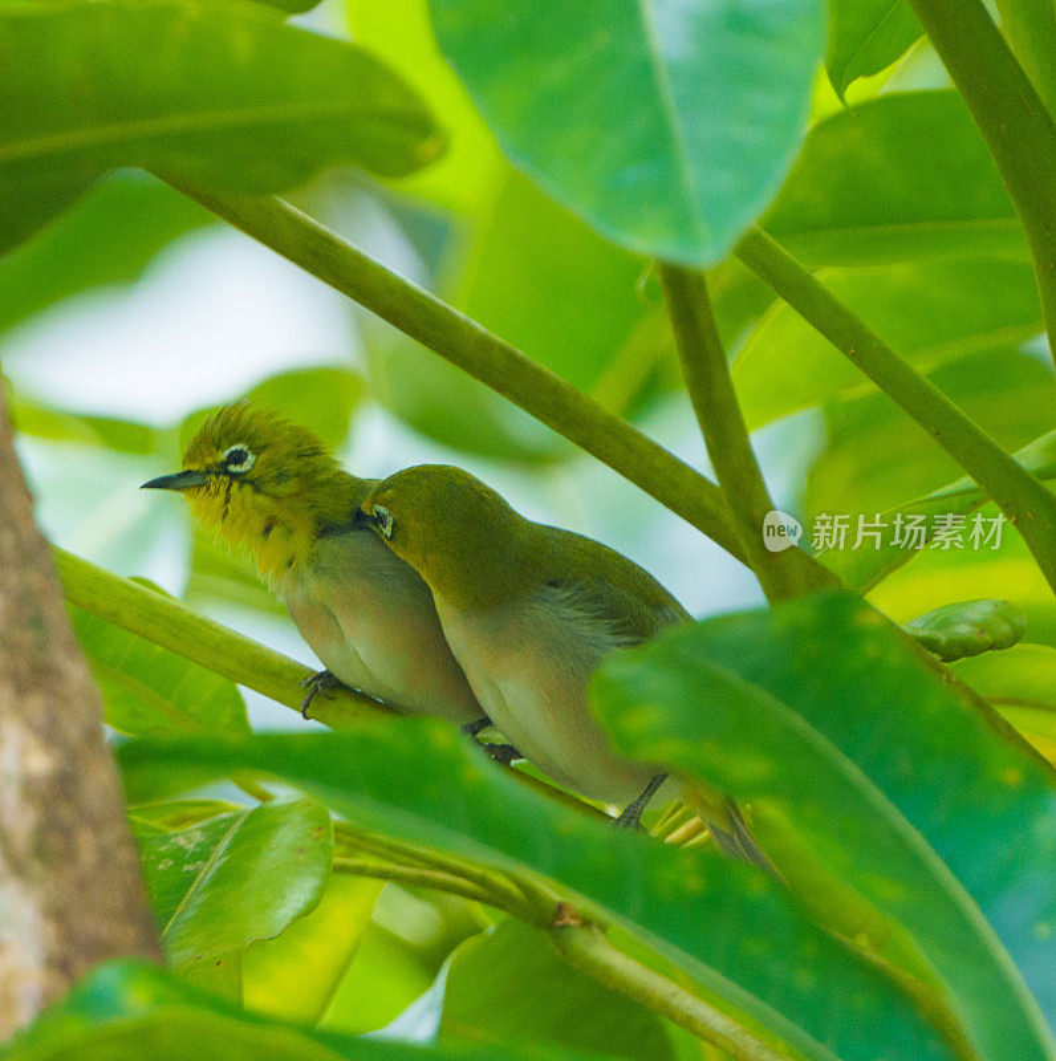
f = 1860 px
**Question:** In this picture, how far from the camera is the spot at pixel [973, 559]?
**Answer:** About 29.2cm.

**Question:** How far from the perching branch at [224, 649] is the bird with white eye ring at [327, 562]?
**Answer:** About 9.2cm.

**Question:** Estimate how far from the lens the spot at pixel [705, 170] is.
**Answer:** About 18.1cm.

**Question:** Tell me by how much the bird with white eye ring at [327, 562] is farther from the camera than the perching branch at [224, 649].
**Answer:** About 9.1cm.

**Question:** How far off is the yellow-green bird at [535, 624] from whoever took this picture?
**Answer:** About 31.9cm.

**Question:** For this image, determine the depth of the spot at pixel [858, 429].
**Answer:** About 32.6cm.

**Question:** what is distance between the spot at pixel [705, 170] and the yellow-green bird at [535, 624]
**Answer:** About 14.8cm.

